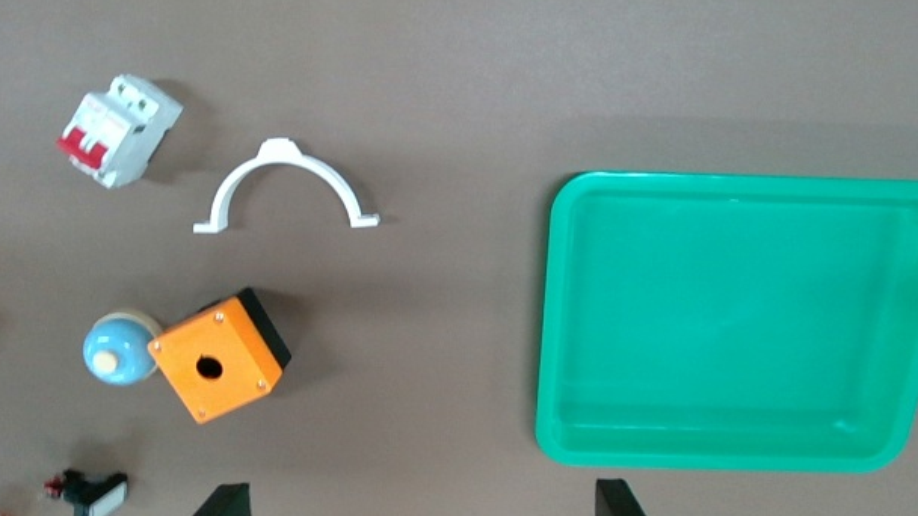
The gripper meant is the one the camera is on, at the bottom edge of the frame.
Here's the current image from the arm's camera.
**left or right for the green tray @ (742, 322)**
Right.

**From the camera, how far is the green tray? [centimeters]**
52 centimeters.

